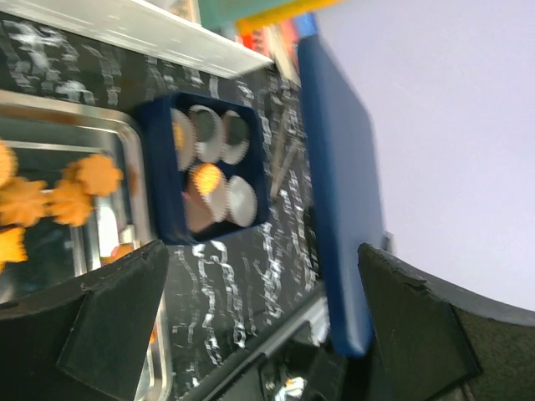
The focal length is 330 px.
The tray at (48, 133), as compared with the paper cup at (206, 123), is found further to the left in the image.
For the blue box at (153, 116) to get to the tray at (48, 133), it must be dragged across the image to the left.
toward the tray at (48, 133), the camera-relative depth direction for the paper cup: closer
